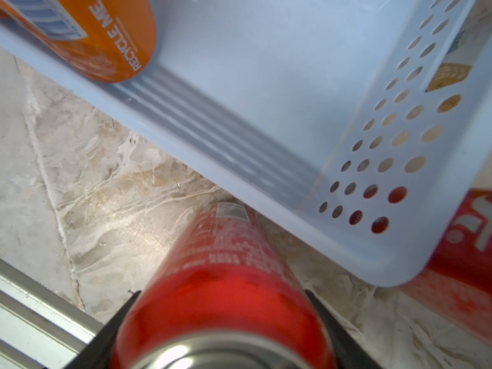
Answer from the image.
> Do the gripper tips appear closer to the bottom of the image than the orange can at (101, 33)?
yes
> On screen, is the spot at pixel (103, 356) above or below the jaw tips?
below
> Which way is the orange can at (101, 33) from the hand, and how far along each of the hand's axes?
62 millimetres left / 104 millimetres up / 61 millimetres forward
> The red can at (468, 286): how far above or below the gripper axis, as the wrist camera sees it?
17 millimetres up
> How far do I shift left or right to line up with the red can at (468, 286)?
97 millimetres right
